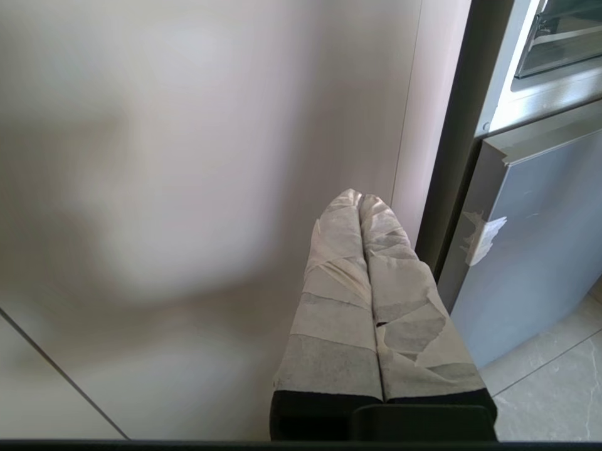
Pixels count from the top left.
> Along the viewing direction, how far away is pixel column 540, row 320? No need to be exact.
about 103 centimeters
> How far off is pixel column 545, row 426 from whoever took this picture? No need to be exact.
about 101 centimeters
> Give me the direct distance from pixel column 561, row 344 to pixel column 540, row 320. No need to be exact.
about 20 centimeters
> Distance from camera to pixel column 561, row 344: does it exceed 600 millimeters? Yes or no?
yes
